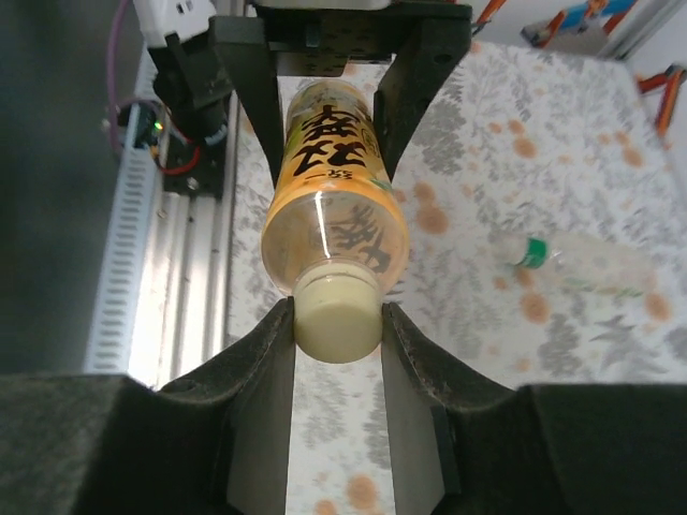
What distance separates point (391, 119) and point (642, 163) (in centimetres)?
67.7

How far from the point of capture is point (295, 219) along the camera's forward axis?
15.8cm

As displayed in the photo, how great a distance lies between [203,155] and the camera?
1.708 ft

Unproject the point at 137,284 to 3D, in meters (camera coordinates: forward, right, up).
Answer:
(0.452, -0.223, -0.031)

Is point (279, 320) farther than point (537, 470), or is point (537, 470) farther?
point (279, 320)

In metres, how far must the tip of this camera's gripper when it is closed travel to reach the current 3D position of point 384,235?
0.035

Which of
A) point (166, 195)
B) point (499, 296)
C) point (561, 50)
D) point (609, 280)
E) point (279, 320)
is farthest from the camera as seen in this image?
point (561, 50)

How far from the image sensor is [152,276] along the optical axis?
1.505 ft

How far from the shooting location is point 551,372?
1.674 feet

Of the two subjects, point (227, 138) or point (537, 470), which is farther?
point (227, 138)

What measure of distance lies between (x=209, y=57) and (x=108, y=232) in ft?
0.724

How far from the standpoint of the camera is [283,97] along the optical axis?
1.956 feet

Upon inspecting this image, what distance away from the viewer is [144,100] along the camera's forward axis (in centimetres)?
54.2

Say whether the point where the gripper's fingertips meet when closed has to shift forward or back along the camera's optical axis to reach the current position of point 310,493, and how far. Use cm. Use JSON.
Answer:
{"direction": "back", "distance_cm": 8.1}

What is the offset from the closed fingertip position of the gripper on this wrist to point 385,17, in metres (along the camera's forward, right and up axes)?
(0.024, 0.018, 0.118)

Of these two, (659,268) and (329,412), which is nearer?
(329,412)

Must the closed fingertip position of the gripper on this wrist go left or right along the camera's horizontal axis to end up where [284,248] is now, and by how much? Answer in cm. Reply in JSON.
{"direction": "left", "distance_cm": 2.2}

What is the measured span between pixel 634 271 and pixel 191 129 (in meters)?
0.629

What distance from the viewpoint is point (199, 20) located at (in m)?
0.399

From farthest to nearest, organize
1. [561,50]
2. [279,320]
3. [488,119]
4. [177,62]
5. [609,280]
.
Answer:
[561,50]
[488,119]
[609,280]
[177,62]
[279,320]

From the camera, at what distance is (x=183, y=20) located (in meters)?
0.389

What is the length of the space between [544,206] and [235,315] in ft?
1.510

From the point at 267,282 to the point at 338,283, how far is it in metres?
0.357

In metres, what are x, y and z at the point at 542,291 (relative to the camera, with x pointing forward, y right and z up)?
(0.555, 0.260, -0.047)

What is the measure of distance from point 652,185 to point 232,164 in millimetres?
660

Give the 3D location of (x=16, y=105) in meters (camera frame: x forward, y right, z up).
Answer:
(0.507, -0.399, 0.182)

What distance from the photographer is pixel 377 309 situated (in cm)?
14.0
